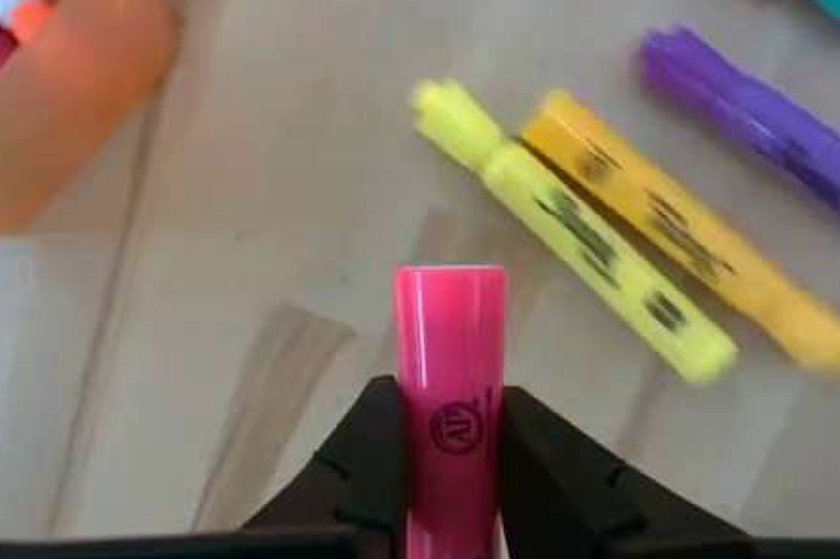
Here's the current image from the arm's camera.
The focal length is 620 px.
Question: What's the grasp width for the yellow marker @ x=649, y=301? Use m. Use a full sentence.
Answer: The breadth of the yellow marker @ x=649, y=301 is about 0.016 meters.

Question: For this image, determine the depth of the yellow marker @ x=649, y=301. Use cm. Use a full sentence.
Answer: The estimated depth of the yellow marker @ x=649, y=301 from the camera is 18.5 centimeters.

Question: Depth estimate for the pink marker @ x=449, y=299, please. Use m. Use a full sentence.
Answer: Relative to the camera, the pink marker @ x=449, y=299 sits at a depth of 0.090 meters.

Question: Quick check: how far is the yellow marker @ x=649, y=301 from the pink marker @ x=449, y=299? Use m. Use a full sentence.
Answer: The pink marker @ x=449, y=299 lies at a distance from the yellow marker @ x=649, y=301 of about 0.117 meters.

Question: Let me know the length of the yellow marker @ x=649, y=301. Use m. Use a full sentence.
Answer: The maximum extent of the yellow marker @ x=649, y=301 is roughly 0.125 meters.

